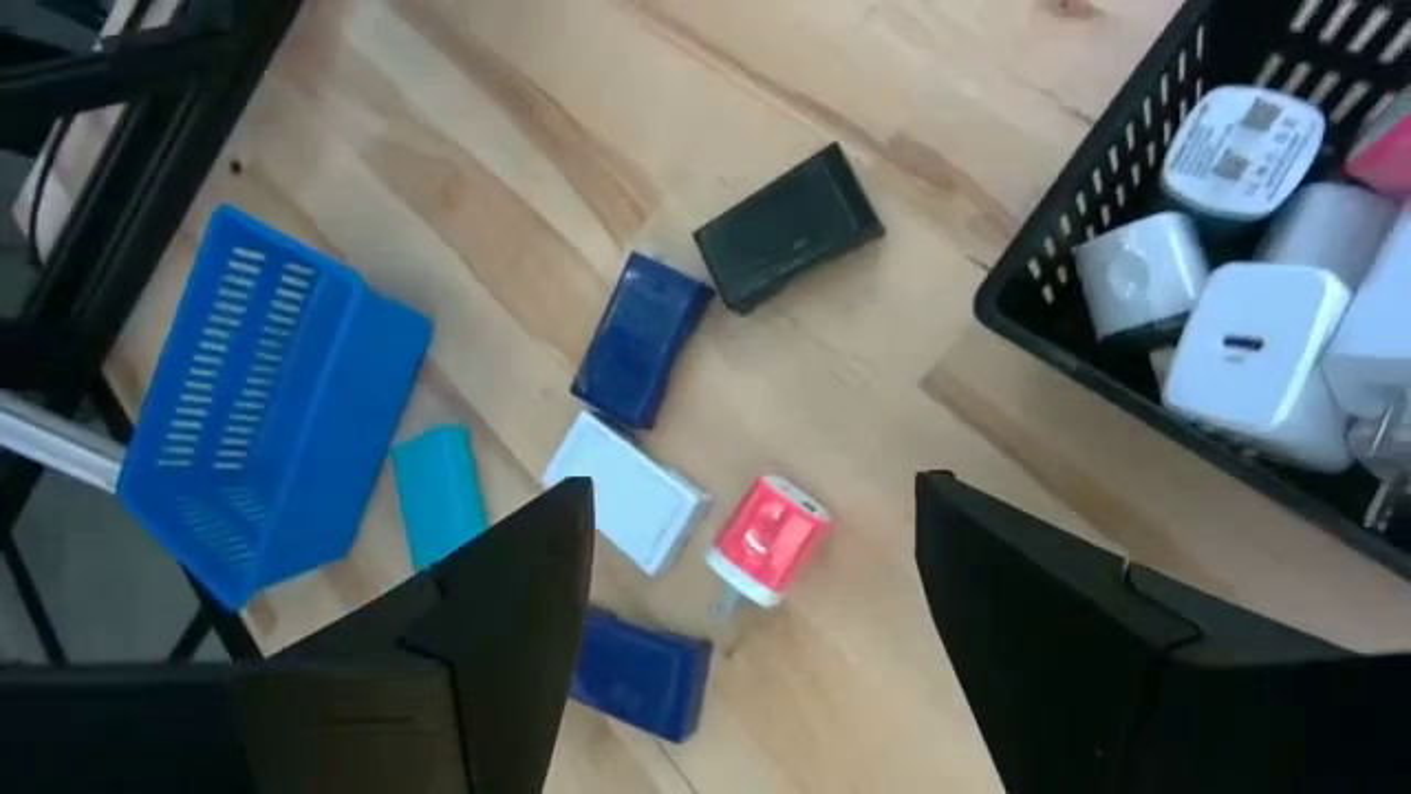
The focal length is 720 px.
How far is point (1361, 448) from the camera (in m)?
0.158
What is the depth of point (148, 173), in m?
0.436
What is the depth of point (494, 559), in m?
0.078
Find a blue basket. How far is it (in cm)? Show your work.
Pixel: (292, 353)
Edge pixels: (154, 378), (381, 465)
Span in pixels = √((381 − 154)² + (465 − 378)²) = 243 px
True span ≈ 12.1 cm
Distance from the camera = focal length × true span / span in pixels = 720 × 12.1 / 243 = 35.9 cm
